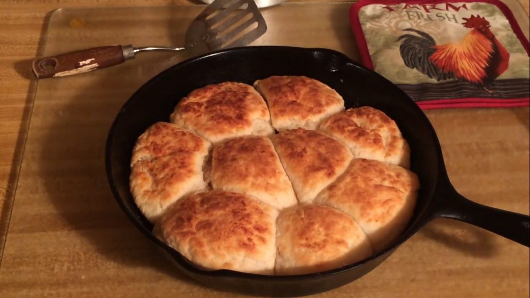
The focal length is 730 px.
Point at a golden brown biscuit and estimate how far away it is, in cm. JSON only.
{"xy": [222, 231], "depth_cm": 56.8}
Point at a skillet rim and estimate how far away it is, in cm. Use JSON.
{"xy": [256, 276], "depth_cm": 53.5}
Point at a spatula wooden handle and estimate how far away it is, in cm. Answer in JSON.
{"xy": [81, 61], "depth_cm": 73.5}
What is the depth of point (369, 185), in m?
0.605
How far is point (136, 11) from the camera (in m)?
0.865
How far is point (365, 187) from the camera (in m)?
0.603
